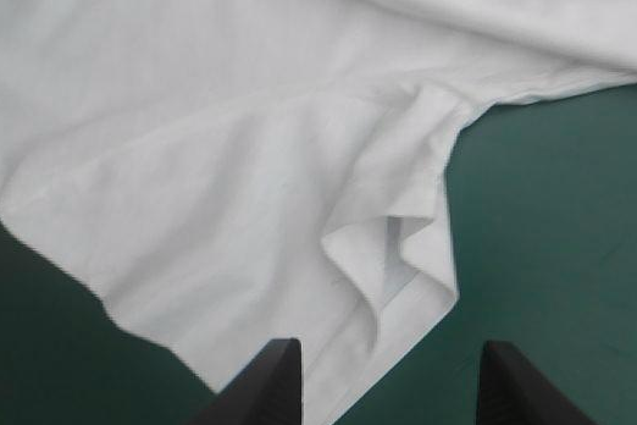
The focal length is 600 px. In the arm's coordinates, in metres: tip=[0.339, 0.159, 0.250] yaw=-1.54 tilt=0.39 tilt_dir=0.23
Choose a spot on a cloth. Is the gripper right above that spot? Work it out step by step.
Cloth: pixel (222, 149)
Going straight down, the gripper lands at: (412, 300)
Error right in the image ≈ -0.093 m
Error up in the image ≈ 0.071 m
Image right, in the arm's axes = (cos(yaw), sin(yaw)) = (cos(-1.54), sin(-1.54)) = (0.031, -1.000)
Image up, in the arm's axes = (-sin(yaw), cos(yaw)) = (1.000, 0.031)
Move = error right · image right + error up · image up = -0.093 · (0.031, -1.000) + 0.071 · (1.000, 0.031) = (0.068, 0.095) m
Goal = tip + move = (0.339, 0.159) + (0.068, 0.095) = (0.407, 0.254) m
Distance to move = √(0.068² + 0.095²) = 0.117 m
Lined up (within 0.02 m)? 0.117 ≥ 0.02, so no
